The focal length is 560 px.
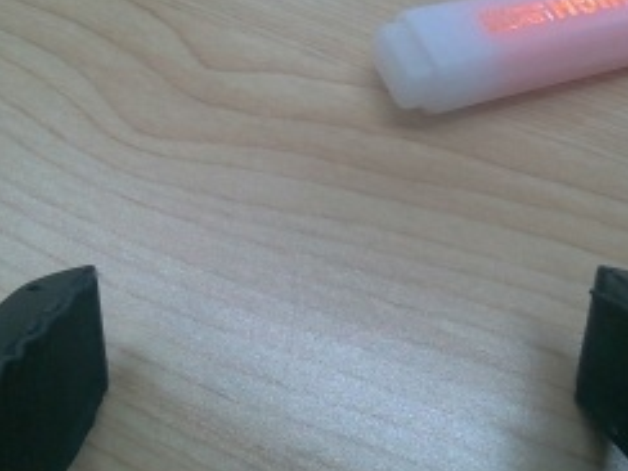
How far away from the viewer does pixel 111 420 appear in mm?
95

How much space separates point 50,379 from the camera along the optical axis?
6.9 centimetres

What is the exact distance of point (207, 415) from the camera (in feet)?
0.315

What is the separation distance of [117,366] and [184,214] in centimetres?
3.4

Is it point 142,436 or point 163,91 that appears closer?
point 142,436

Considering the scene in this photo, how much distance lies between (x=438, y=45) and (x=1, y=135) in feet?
0.328

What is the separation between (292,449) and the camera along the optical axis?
94 millimetres

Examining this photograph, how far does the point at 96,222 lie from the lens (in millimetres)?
115

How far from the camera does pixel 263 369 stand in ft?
0.330

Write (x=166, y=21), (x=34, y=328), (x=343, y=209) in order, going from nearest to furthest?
(x=34, y=328)
(x=343, y=209)
(x=166, y=21)

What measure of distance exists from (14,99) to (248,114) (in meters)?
0.056

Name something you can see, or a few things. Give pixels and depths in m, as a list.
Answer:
- orange highlighter [603,32]: 0.130 m

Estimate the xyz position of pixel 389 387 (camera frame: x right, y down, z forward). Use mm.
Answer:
(14, 27, 100)

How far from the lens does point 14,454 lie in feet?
0.199

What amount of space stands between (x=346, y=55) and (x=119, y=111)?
5.7cm

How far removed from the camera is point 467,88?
125 mm

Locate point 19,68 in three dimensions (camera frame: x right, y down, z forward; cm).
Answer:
(-7.3, -4.1, 13.7)

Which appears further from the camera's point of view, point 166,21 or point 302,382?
point 166,21
